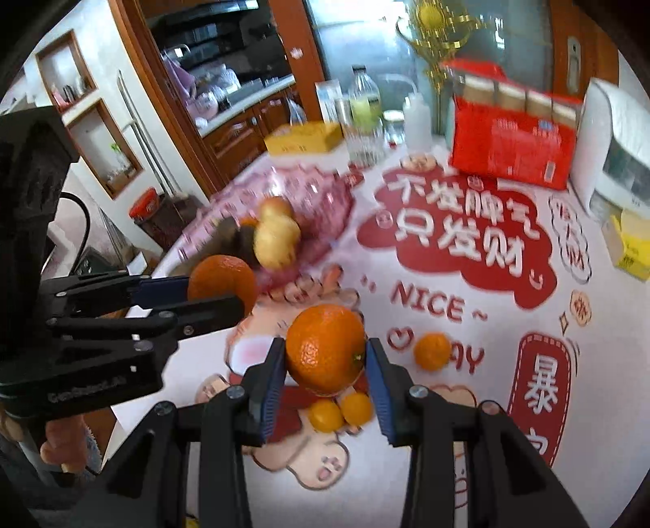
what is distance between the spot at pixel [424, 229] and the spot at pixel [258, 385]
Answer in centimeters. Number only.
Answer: 33.8
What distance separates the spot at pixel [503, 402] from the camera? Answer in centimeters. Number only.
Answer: 19.4
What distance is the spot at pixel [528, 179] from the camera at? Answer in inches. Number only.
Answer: 13.5
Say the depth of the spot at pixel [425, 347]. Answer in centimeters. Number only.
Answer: 22.6
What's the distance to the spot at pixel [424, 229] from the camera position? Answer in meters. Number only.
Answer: 0.349
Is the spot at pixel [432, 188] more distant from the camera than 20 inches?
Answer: no
